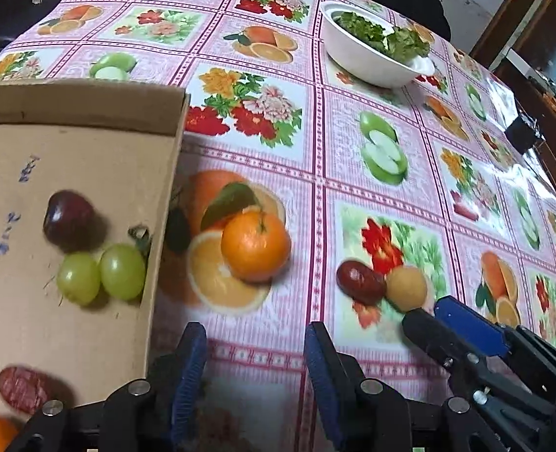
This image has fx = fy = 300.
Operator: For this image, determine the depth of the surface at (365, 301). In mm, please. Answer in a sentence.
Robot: The distance from the camera to the surface at (365, 301) is 162 mm.
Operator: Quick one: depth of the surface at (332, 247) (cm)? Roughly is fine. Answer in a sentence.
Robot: In this image, the depth of the surface at (332, 247) is roughly 18 cm.
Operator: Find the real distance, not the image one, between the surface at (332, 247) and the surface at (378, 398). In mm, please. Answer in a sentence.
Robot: In the real scene, the surface at (332, 247) and the surface at (378, 398) are separated by 116 mm, point to point.
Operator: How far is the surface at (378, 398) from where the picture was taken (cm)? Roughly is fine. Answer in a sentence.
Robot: The surface at (378, 398) appears at a camera distance of 7 cm.
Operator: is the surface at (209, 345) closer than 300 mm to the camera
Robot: Yes
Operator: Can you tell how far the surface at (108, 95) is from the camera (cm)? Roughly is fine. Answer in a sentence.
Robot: The distance from the camera to the surface at (108, 95) is 15 cm.
